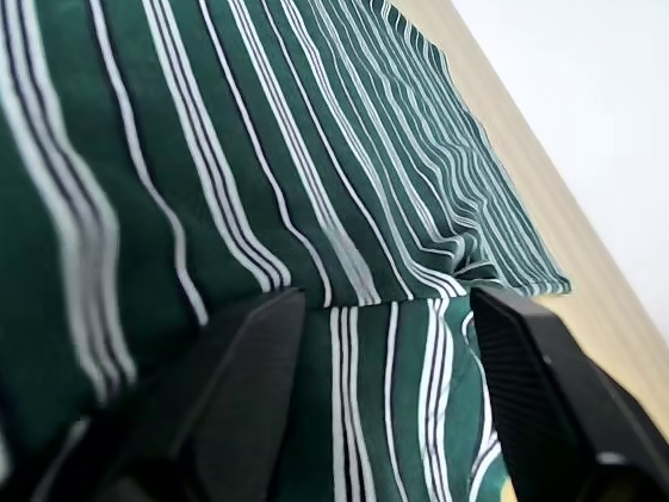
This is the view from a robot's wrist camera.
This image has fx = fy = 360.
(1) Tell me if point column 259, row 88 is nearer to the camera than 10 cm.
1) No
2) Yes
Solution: 1
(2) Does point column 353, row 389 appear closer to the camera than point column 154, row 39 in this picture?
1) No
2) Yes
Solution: 2
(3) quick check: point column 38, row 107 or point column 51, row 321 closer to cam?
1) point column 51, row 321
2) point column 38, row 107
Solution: 1
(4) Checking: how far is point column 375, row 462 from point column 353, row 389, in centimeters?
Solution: 2 cm
